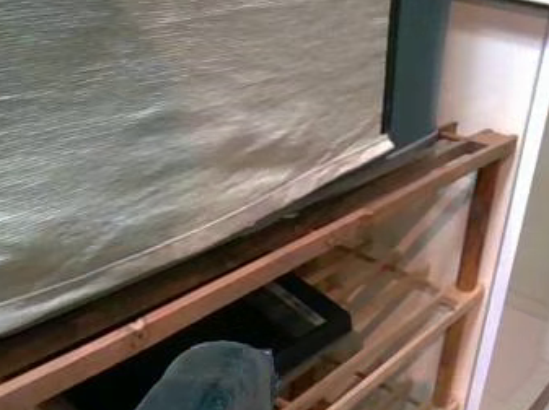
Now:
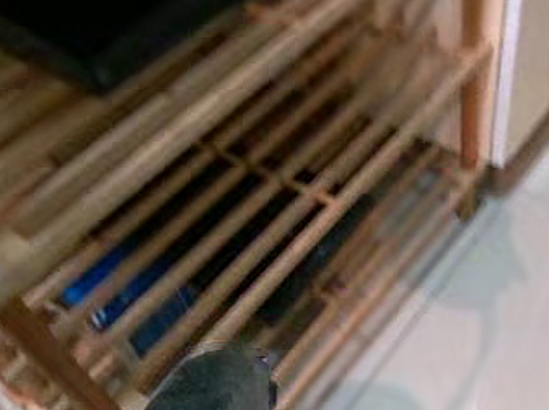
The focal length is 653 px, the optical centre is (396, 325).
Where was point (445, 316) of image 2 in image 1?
out of view
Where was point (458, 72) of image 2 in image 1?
out of view
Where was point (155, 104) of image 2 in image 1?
out of view
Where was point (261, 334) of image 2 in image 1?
out of view
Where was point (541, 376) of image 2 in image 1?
out of view
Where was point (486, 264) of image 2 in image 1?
out of view
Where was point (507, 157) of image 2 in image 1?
out of view
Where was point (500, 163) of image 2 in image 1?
out of view
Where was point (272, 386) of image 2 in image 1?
on the gripper
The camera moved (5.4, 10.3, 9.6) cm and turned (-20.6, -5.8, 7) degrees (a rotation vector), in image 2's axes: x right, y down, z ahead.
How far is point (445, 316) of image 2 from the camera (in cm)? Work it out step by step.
Same point in image 1: out of view, so can't triangulate
Depth by eye ≈ 89.6 cm
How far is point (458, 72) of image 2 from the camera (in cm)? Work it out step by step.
Same point in image 1: out of view, so can't triangulate
Depth by eye ≈ 75.3 cm
